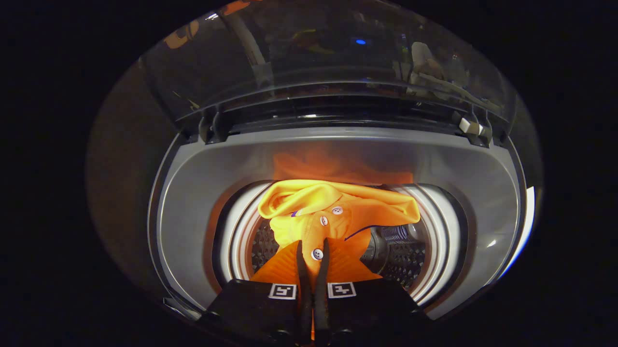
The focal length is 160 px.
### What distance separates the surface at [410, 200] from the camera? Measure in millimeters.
157mm

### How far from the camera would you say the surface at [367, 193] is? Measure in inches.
6.5in

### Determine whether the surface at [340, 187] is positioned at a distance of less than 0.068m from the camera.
no

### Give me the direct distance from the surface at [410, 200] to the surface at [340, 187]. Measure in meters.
0.088m

